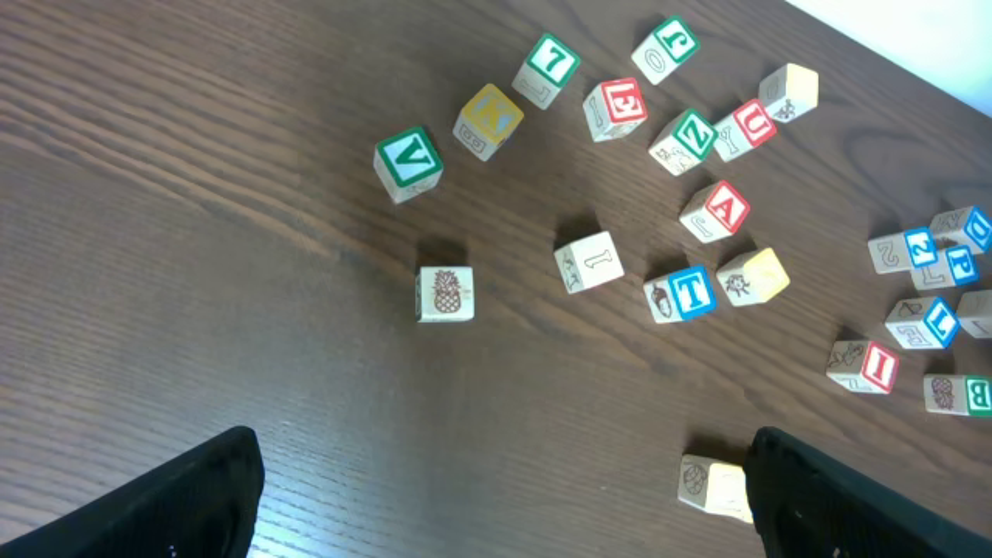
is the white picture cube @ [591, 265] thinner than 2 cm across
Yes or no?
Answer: No
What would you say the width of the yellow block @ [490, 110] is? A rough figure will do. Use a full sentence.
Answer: For the yellow block @ [490, 110], the width is 3 cm.
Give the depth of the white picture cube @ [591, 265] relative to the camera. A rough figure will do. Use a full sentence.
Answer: Relative to the camera, the white picture cube @ [591, 265] sits at a depth of 31 cm.
